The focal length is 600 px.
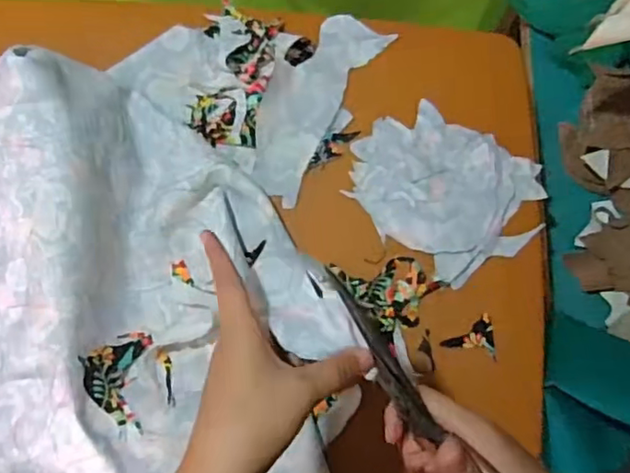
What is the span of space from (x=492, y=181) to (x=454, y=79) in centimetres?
12.0

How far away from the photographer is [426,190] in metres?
0.584

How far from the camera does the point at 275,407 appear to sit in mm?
306

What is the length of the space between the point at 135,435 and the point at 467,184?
0.378 meters

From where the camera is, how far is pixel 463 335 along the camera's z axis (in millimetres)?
559

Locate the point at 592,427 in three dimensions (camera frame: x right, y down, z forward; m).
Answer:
(0.272, 0.187, 0.592)

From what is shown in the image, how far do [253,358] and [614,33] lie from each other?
1.396ft

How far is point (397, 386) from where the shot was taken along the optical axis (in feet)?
1.139

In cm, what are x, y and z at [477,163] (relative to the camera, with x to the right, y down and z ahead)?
(16.0, -7.2, 59.3)

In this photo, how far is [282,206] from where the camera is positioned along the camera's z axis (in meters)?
0.588

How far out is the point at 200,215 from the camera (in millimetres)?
572

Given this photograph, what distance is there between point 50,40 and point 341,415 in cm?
60.9

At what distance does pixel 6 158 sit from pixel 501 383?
47.9 centimetres

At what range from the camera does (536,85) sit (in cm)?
74.4

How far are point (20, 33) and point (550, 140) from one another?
0.674 m

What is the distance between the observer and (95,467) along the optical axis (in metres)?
0.498

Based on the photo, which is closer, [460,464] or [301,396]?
[460,464]

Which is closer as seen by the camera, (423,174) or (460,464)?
(460,464)

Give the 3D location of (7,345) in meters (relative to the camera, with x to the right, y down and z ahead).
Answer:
(-0.265, 0.094, 0.520)

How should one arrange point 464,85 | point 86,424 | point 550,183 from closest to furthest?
point 86,424 → point 464,85 → point 550,183

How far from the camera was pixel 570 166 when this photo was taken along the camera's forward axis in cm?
69.8

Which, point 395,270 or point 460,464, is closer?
point 460,464

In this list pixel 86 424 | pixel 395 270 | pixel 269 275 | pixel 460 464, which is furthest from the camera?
pixel 395 270
